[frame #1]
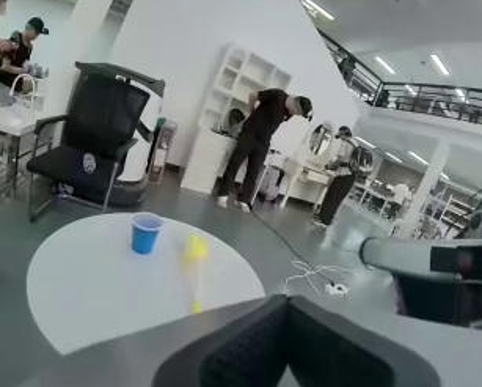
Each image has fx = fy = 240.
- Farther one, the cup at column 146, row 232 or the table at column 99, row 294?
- The cup
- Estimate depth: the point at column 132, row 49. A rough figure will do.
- ~2.6 m
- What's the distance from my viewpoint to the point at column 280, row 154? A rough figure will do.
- ~3.7 m
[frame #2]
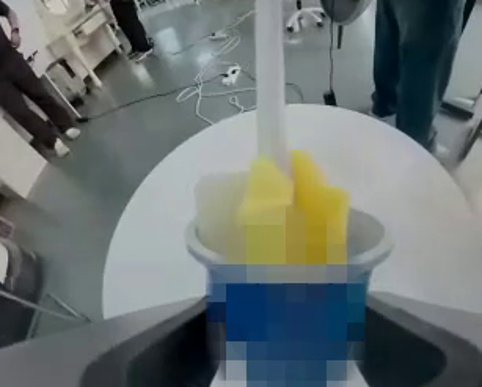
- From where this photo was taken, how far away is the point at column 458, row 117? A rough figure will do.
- ~1.1 m
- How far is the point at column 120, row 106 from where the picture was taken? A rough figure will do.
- ~2.1 m
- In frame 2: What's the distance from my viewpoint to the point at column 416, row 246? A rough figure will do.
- ~0.2 m
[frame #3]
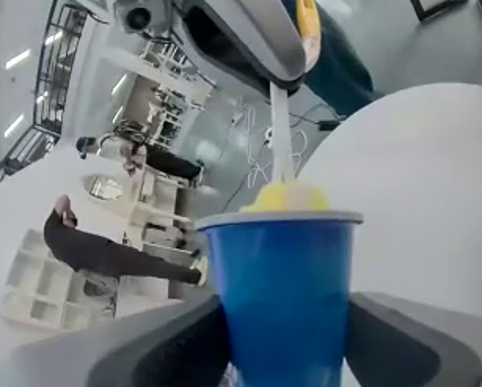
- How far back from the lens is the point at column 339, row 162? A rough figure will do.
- ~0.4 m
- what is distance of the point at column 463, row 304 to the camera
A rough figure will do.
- ~0.2 m
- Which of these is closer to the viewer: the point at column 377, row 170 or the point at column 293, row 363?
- The point at column 293, row 363
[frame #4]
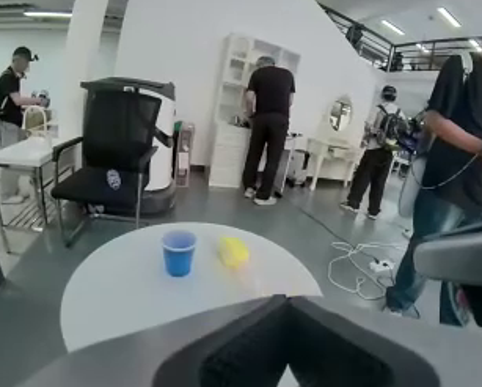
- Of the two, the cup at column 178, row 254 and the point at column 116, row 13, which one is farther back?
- The point at column 116, row 13
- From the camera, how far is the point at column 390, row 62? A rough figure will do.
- ~5.0 m
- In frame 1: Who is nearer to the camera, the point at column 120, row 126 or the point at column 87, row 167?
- The point at column 87, row 167
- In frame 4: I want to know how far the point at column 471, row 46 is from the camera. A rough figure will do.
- ~3.1 m
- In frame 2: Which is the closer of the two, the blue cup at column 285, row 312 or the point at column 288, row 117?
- The blue cup at column 285, row 312
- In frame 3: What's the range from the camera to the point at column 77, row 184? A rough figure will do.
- ~3.3 m
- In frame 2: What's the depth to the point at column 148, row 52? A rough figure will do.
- ~2.7 m
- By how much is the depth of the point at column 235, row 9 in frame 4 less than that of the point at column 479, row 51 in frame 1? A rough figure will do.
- 1.0 m
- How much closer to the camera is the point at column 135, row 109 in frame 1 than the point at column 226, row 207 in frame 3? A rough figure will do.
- 0.9 m
